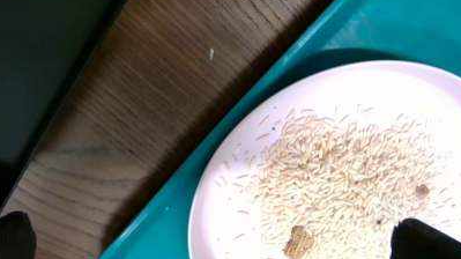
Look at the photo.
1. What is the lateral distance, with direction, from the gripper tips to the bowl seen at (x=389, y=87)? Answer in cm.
8.8 cm right.
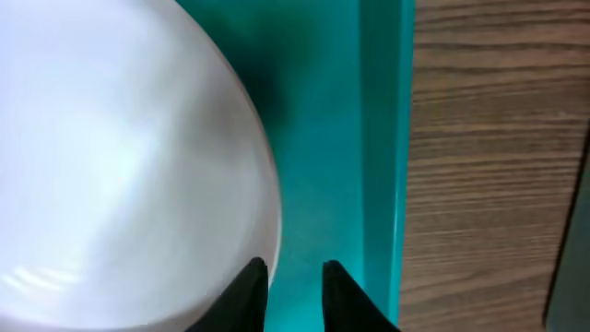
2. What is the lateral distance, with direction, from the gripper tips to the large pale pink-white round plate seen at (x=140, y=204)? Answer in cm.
7.2 cm left.
